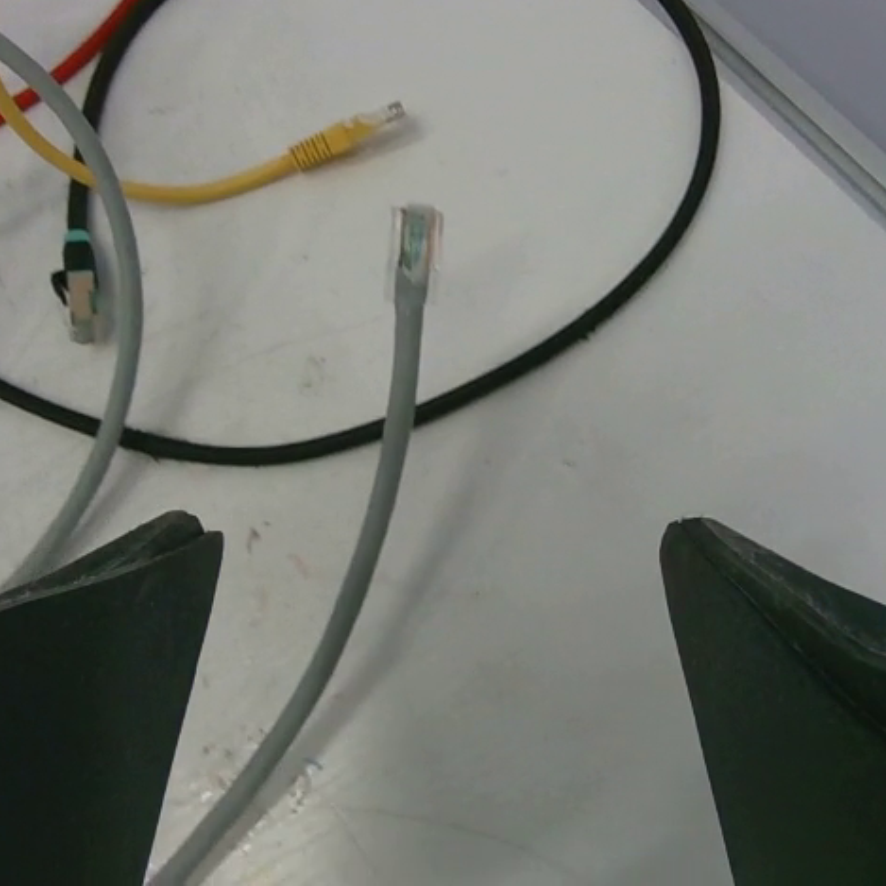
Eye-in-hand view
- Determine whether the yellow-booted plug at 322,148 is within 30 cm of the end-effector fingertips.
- Yes
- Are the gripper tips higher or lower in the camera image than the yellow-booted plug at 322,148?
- Lower
